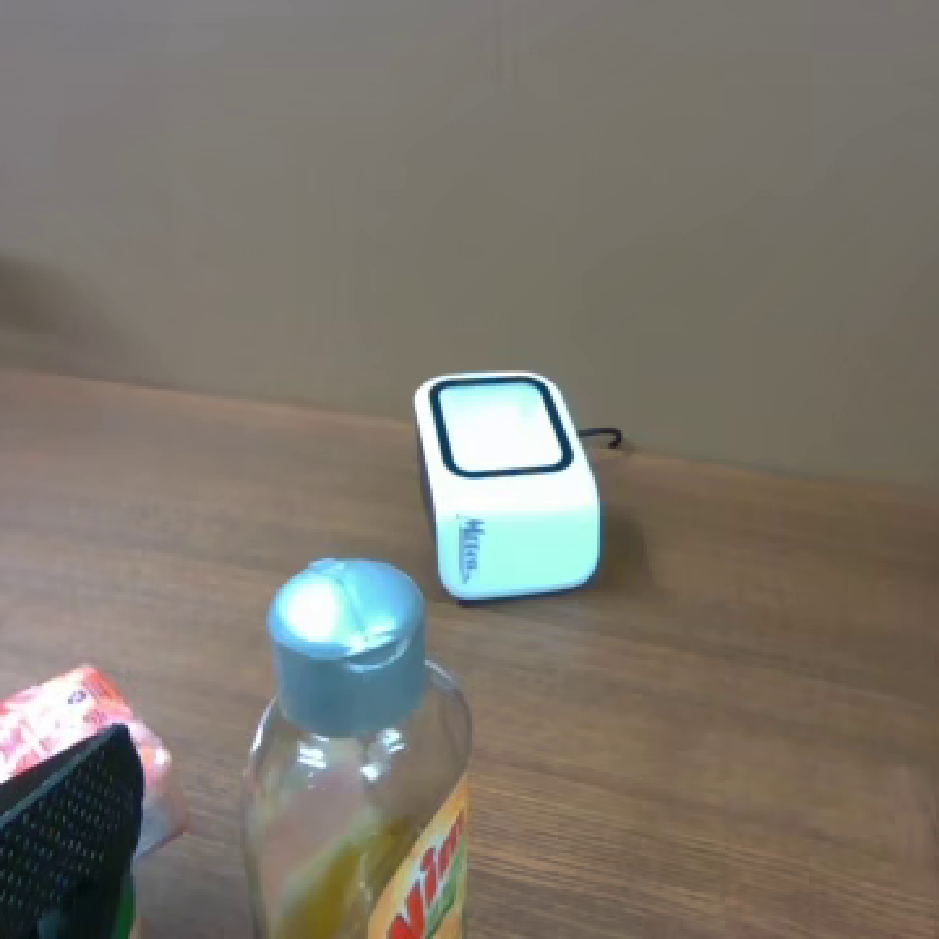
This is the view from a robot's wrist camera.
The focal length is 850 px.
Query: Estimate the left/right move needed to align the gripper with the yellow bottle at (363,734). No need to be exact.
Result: 38mm left
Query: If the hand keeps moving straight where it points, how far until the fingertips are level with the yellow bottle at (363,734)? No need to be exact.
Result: 61mm
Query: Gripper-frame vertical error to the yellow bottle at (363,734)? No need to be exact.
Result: 49mm down
